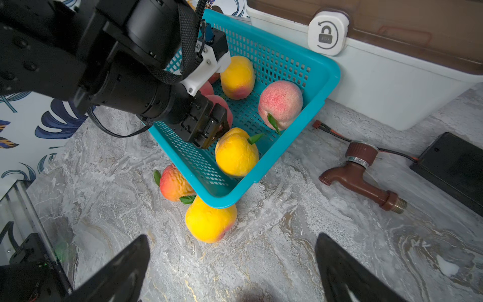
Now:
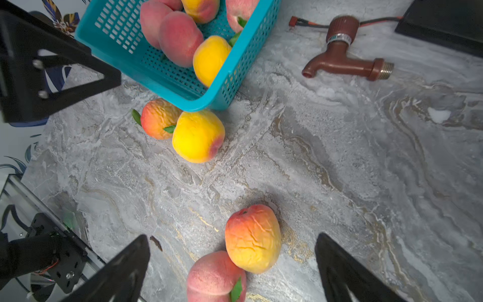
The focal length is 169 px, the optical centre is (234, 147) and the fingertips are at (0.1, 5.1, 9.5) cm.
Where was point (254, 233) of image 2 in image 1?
out of view
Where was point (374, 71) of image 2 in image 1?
[388, 204]
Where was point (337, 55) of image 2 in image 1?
[354, 176]
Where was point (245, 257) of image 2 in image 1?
out of view
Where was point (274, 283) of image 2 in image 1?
out of view
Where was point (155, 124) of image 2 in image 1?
[173, 190]
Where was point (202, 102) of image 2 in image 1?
[222, 203]
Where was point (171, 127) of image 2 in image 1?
[187, 198]
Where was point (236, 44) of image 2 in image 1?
[265, 157]
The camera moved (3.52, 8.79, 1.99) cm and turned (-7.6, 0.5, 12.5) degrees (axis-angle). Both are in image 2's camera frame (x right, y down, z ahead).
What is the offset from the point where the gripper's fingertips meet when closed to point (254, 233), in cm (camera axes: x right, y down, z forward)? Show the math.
Match in image 1: out of view, so can't triangulate
Depth by eye ≈ 19.0 cm
Right of the camera ≈ 2.3 cm
Down from the camera ≈ 9.0 cm
Offset = (right, down, depth) − fingertips = (2.3, 9.0, 19.0) − (0.1, 5.1, 9.5) = (2.2, 3.9, 9.5) cm
If I closed now, would that point be between the fingertips? no
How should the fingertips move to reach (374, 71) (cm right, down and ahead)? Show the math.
Match in image 1: (388, 204)
Lens distortion: small, but non-square pixels can throw off triangulation
Depth by eye ≈ 22.2 cm
Right of the camera ≈ 18.6 cm
Down from the camera ≈ -9.3 cm
Offset = (right, down, depth) − fingertips = (18.6, -9.3, 22.2) − (0.1, 5.1, 9.5) = (18.5, -14.4, 12.7) cm
If I closed now, would that point be between the fingertips? no
